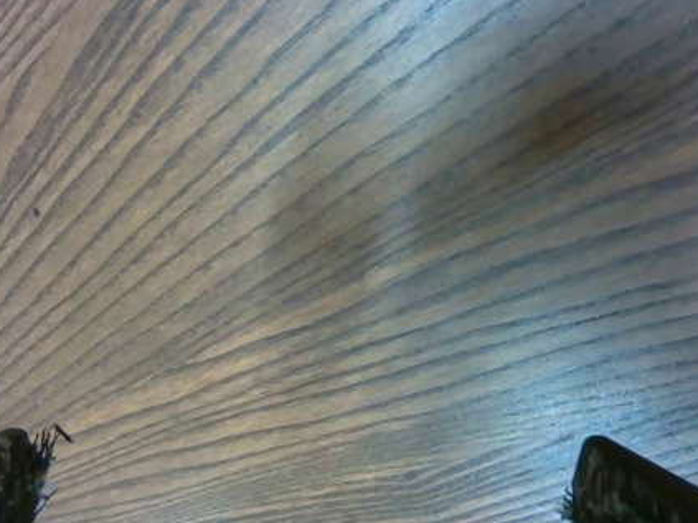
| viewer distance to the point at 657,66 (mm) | 130 |
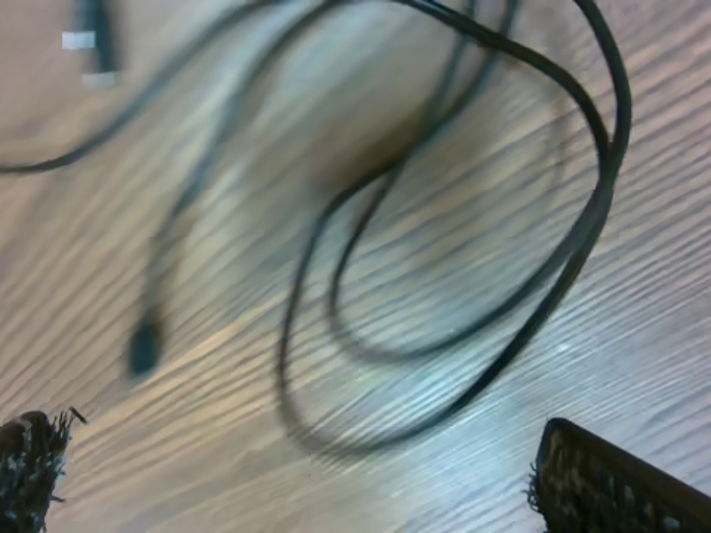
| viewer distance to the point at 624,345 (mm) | 248 |
